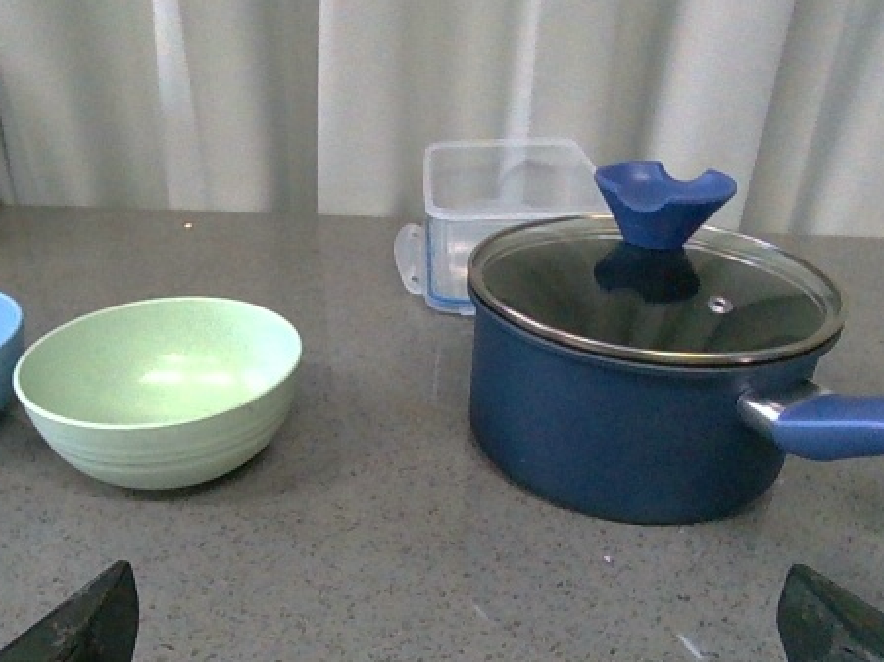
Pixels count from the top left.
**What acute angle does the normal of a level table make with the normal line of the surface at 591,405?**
84°

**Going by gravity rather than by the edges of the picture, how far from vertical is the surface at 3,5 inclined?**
5°

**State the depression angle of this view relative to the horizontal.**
25°

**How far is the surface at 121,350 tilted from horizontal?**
72°

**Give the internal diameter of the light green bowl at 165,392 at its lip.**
11.9 cm

